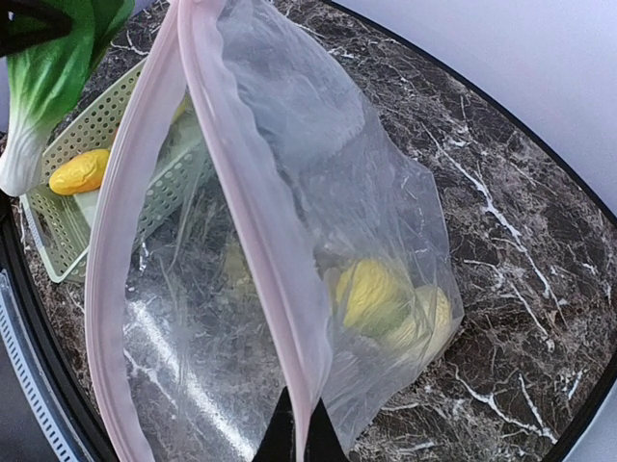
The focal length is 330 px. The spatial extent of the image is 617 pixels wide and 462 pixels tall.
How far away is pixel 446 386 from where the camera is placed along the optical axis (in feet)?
1.015

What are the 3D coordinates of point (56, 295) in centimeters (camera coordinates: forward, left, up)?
(39.5, 36.3, -9.5)

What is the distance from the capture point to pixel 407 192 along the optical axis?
1.232 feet

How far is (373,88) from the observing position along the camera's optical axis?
17.27 inches

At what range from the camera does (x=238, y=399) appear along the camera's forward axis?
1.089 ft

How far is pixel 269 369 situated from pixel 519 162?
417 millimetres

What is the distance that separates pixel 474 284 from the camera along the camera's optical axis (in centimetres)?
34.0

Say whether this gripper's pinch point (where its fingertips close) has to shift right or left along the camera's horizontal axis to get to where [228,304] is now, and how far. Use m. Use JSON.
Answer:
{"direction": "left", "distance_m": 0.081}

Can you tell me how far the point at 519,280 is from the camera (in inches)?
13.11

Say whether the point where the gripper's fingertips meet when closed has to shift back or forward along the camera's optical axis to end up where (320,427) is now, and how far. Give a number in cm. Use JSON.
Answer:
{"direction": "back", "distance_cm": 2.5}

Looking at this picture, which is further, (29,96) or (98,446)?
(98,446)

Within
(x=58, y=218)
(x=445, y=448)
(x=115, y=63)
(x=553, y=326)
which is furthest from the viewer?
(x=115, y=63)

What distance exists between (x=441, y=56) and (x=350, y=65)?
15.7 centimetres

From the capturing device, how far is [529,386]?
0.292 m

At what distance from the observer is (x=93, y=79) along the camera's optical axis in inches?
21.15

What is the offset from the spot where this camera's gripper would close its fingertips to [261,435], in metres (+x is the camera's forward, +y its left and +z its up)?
(0.223, 0.042, -0.174)

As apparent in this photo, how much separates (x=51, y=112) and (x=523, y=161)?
21.54 inches

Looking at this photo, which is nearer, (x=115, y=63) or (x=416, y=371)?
(x=416, y=371)

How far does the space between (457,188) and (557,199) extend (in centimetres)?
15.8

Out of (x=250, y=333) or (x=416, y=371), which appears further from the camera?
(x=250, y=333)

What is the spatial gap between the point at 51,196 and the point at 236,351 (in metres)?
0.383

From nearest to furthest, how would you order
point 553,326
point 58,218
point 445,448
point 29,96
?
point 29,96
point 445,448
point 553,326
point 58,218

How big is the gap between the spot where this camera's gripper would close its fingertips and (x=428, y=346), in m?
0.274

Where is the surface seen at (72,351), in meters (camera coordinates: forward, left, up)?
(0.365, 0.317, -0.168)

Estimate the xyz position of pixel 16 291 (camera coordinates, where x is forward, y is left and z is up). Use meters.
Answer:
(0.405, 0.472, -0.099)

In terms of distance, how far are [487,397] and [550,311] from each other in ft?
0.435

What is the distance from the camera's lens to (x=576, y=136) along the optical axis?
33.9 centimetres
